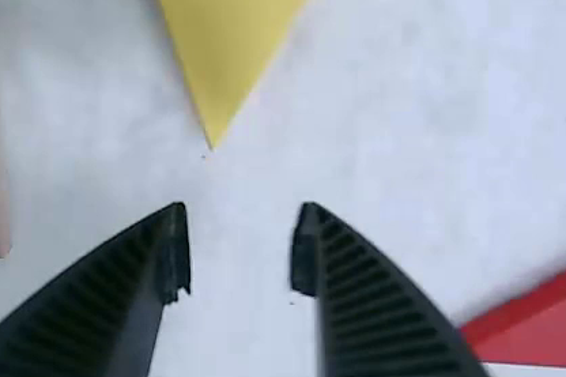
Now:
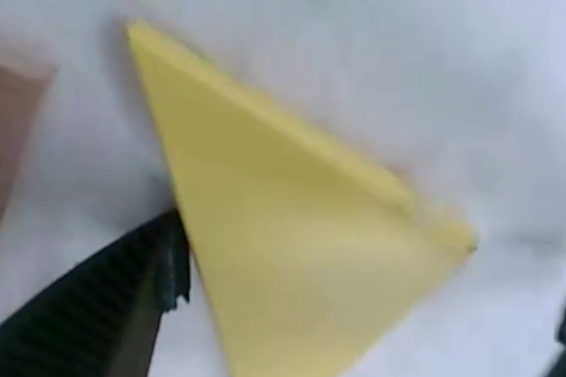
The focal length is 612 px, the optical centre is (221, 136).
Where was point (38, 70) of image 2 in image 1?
out of view
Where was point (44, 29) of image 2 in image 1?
out of view
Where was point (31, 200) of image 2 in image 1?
out of view
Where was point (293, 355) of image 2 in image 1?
out of view
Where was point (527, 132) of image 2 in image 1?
out of view
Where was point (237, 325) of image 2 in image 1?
out of view
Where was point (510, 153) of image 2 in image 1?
out of view
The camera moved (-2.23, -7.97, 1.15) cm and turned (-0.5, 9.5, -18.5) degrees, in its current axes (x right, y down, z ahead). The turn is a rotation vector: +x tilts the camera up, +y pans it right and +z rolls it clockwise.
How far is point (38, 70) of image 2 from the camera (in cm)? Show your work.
Same point in image 1: out of view, so can't triangulate
Depth ≈ 9.8 cm
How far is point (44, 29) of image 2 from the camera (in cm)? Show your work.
Same point in image 1: out of view, so can't triangulate
Depth ≈ 9.8 cm
